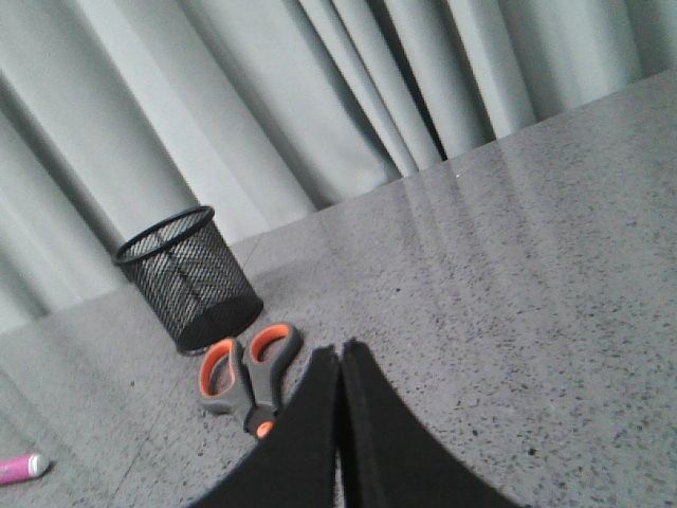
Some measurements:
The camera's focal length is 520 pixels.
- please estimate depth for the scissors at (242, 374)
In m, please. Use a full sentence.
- The camera sees the scissors at (242, 374) at a depth of 0.345m.
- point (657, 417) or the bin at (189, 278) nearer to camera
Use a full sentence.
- Comparing point (657, 417) with the bin at (189, 278), the nearer to the camera is point (657, 417).
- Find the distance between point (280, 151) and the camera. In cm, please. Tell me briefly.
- Point (280, 151) appears at a camera distance of 64.8cm.
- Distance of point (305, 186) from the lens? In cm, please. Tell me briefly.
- Looking through the camera, point (305, 186) is about 66.2cm away.
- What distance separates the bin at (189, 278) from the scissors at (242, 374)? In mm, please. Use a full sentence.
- The Euclidean distance from the bin at (189, 278) to the scissors at (242, 374) measures 103mm.
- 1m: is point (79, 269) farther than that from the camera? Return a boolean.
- False
